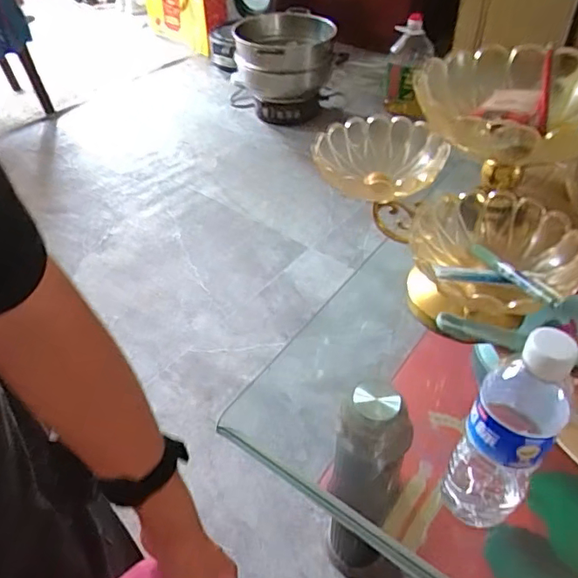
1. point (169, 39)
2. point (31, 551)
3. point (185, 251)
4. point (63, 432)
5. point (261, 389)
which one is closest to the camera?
point (63, 432)

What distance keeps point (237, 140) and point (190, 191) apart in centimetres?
30.4

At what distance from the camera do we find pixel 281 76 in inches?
63.80

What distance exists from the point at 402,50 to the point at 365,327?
981 mm

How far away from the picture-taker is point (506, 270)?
436 mm

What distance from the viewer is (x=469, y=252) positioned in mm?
489

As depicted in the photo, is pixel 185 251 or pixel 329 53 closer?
pixel 185 251

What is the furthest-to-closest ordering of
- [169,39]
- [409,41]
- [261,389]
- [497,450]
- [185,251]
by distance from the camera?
[169,39]
[409,41]
[185,251]
[261,389]
[497,450]

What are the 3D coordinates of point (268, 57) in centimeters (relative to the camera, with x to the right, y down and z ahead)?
(-6.5, -72.6, 158.8)

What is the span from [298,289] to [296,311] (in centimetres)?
7.0

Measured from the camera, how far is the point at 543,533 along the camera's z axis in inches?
26.09

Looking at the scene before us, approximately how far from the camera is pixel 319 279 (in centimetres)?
127.5

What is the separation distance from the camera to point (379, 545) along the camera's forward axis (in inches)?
18.87

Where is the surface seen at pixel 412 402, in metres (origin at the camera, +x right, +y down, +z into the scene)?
(0.195, 0.180, 0.817)

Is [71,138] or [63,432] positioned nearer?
[63,432]

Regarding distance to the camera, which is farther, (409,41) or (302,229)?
(409,41)

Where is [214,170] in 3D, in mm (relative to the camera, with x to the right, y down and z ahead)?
(-243, -384, 1650)

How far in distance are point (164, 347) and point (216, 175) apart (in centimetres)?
67.4

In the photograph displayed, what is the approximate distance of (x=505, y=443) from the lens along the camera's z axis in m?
0.378

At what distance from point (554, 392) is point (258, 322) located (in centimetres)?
85.4

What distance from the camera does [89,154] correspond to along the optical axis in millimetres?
1692

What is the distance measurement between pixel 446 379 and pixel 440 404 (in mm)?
40

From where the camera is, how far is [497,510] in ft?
1.510
